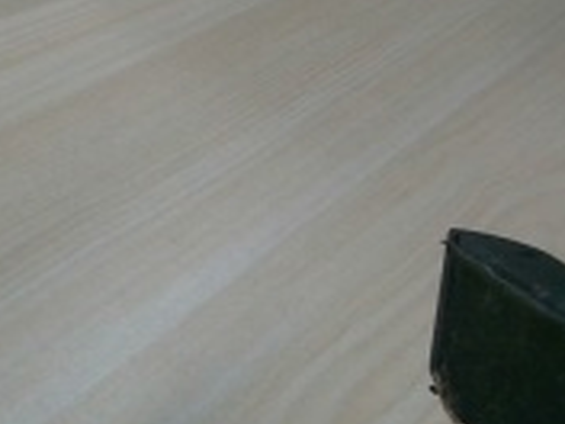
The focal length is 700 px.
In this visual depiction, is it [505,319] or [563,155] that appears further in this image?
[563,155]

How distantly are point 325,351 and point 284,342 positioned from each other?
0.011 m

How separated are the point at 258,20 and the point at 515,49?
0.104 meters

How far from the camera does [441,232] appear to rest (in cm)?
21.8

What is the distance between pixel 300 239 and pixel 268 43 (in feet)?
0.295

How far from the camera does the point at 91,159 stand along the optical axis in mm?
197

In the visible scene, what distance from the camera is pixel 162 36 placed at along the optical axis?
0.798 feet

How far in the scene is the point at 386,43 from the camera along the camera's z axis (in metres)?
0.278

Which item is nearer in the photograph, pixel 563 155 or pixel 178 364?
pixel 178 364

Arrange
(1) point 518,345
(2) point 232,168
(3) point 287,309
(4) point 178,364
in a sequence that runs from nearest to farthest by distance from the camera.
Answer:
(1) point 518,345
(4) point 178,364
(3) point 287,309
(2) point 232,168

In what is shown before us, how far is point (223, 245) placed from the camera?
0.191 m

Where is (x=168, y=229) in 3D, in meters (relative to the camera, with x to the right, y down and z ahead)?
(-0.031, 0.005, 0.189)

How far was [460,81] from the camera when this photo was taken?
273 mm

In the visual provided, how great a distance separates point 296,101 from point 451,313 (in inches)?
5.94

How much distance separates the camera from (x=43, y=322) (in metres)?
0.159

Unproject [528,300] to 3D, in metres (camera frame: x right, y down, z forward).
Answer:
(0.027, 0.010, 0.086)

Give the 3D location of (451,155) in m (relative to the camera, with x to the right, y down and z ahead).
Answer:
(0.053, -0.018, 0.243)

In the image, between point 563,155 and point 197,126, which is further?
point 563,155

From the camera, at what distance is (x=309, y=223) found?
0.675ft

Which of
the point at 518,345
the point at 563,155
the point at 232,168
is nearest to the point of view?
the point at 518,345

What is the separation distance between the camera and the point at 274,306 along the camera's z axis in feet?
0.601

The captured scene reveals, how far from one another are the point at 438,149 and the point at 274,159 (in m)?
0.058

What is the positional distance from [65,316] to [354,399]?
0.072 metres
